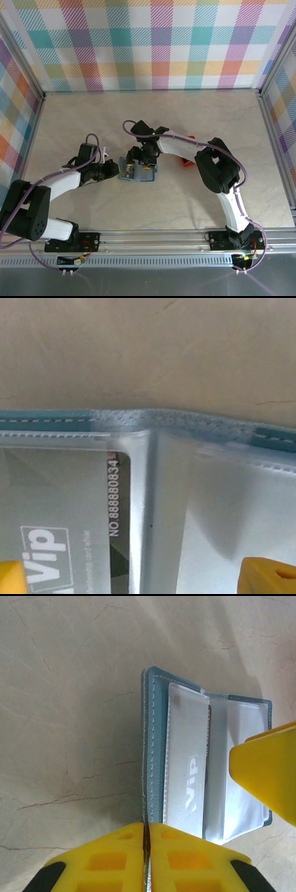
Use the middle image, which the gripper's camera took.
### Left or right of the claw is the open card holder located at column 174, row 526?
right

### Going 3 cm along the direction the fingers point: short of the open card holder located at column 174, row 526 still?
nope

